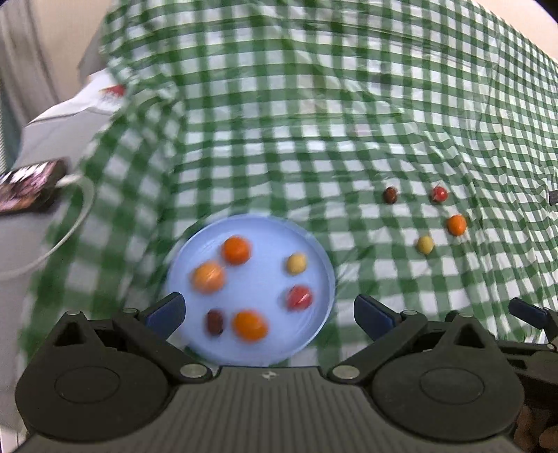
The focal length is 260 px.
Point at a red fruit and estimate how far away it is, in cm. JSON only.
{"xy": [299, 298], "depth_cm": 29.1}
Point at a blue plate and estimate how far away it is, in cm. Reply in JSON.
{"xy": [260, 283], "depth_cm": 32.3}
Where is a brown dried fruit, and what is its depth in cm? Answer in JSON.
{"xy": [213, 318], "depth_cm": 28.0}
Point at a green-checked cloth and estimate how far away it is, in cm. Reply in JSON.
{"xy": [289, 109], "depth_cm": 51.8}
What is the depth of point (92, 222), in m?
0.25
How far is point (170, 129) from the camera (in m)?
0.46
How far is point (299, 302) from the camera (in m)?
0.29
